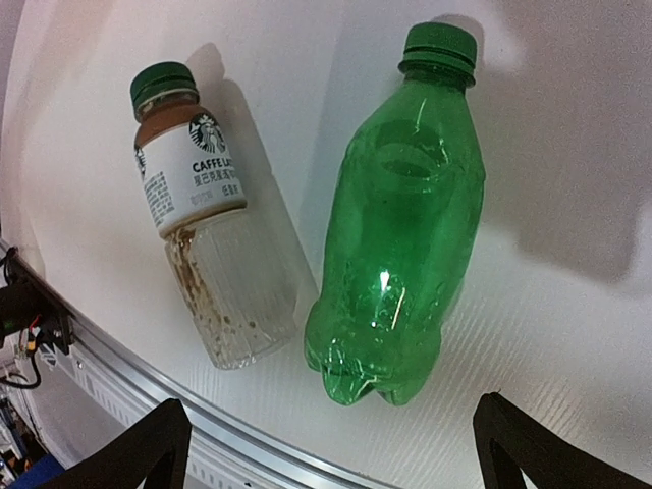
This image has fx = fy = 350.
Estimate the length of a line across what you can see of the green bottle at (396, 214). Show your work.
Real size ≈ 5.6 cm
Edge pixels: (334, 201), (476, 231)
Size in the image = √((476 - 334)² + (231 - 201)²) = 145 px
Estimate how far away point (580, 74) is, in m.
0.12
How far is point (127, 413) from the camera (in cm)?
31.2
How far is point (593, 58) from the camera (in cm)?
12.0
